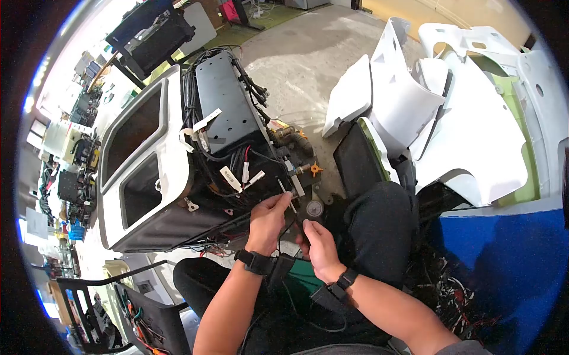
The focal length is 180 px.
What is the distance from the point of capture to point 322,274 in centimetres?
31.2

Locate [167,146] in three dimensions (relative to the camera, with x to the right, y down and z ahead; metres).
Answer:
(-0.236, -0.074, 0.265)

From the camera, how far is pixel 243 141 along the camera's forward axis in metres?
0.252

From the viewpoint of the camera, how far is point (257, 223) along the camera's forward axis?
32.0cm

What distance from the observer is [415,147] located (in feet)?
1.611

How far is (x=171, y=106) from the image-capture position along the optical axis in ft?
0.947

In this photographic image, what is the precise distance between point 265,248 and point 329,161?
2.050 ft

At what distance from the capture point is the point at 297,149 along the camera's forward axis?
762mm

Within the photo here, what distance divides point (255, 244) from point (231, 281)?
79 mm

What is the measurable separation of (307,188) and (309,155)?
137 mm

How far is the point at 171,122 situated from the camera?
276 millimetres

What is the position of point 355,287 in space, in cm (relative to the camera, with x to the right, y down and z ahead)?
(10.3, 17.9, 27.9)

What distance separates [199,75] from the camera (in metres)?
0.296

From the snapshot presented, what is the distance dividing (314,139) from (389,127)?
44.2 cm

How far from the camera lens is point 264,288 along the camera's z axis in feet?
0.985

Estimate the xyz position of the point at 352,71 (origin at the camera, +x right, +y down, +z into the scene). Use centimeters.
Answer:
(24.8, -52.3, 67.8)

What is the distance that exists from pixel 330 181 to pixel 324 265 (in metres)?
0.527
